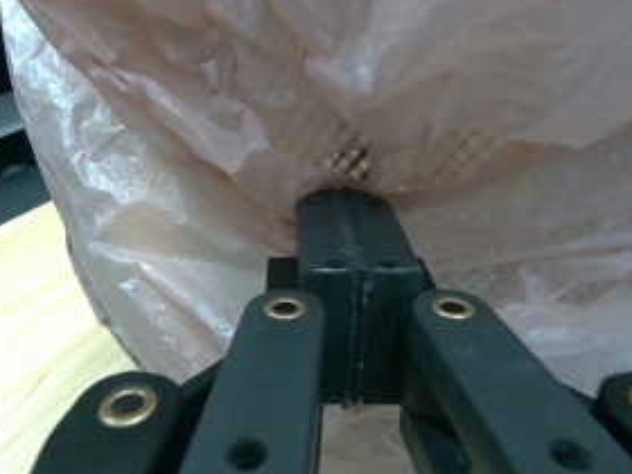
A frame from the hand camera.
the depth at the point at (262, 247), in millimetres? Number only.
149
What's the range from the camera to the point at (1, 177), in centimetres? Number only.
197.1
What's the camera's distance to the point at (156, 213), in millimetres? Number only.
152
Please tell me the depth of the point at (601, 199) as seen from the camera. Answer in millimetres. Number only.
117
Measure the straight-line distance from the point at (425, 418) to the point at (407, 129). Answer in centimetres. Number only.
6.1
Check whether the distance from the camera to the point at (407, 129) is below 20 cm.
Yes.
